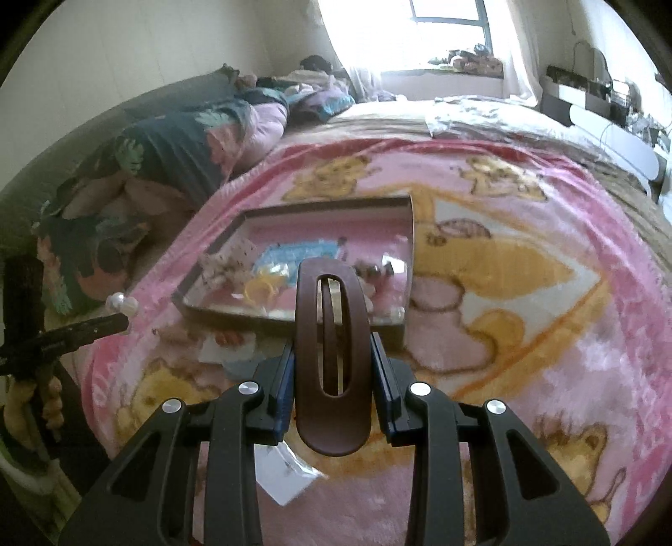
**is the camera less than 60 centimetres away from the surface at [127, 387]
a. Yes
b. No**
a. Yes

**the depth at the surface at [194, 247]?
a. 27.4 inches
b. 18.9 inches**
b. 18.9 inches

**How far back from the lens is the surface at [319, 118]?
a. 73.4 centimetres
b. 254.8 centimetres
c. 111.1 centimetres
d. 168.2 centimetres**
c. 111.1 centimetres

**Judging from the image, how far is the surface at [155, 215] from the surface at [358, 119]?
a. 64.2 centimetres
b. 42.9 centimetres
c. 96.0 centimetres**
c. 96.0 centimetres

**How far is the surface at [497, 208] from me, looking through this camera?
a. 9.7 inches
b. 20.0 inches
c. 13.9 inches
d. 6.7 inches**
c. 13.9 inches

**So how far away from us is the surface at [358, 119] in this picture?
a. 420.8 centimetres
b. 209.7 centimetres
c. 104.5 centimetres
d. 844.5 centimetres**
c. 104.5 centimetres

